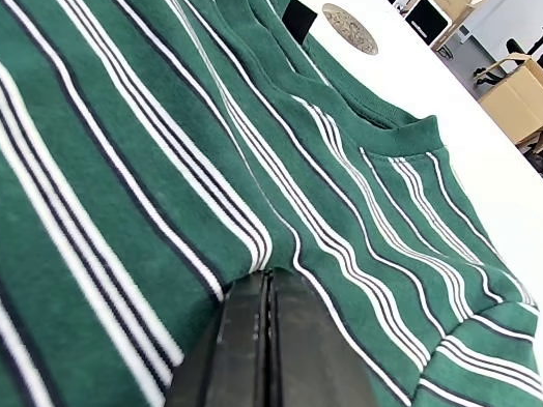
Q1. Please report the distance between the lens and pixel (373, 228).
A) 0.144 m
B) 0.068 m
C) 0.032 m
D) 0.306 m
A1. A

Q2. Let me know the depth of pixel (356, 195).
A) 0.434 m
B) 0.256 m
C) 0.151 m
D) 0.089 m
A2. C

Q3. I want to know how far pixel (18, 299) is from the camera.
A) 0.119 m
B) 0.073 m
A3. B

